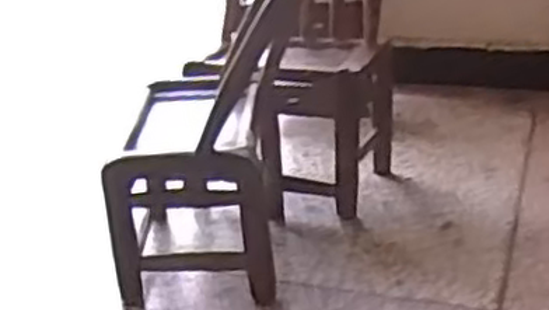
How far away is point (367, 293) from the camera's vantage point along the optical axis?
171.3 centimetres

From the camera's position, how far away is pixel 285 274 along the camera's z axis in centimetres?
177.4

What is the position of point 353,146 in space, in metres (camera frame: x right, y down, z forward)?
(0.164, -0.018, 1.942)

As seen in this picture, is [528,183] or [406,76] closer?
[528,183]

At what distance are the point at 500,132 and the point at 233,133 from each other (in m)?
0.985

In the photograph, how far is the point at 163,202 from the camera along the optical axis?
77.49 inches

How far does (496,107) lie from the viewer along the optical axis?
8.614ft

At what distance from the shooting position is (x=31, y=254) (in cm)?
195.0

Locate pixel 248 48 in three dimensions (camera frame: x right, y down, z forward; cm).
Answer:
(-4.3, -17.8, 154.6)

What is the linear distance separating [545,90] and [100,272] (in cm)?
151.6

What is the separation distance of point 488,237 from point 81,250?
2.741ft

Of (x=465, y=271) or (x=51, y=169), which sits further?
(x=51, y=169)

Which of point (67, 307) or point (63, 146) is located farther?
point (63, 146)

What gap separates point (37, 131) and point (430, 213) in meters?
1.265

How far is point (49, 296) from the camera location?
68.80 inches

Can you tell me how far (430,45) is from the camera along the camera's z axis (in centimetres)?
285.8

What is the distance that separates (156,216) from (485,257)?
2.253 feet

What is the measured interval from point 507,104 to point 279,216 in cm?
93.4

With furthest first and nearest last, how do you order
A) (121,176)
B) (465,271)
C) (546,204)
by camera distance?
(546,204)
(465,271)
(121,176)

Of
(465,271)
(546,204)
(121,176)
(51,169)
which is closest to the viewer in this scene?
(121,176)

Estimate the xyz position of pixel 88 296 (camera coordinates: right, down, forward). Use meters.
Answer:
(-0.350, 0.267, 1.736)

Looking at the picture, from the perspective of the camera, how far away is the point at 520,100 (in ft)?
8.819

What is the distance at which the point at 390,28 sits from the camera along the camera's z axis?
288.2 cm
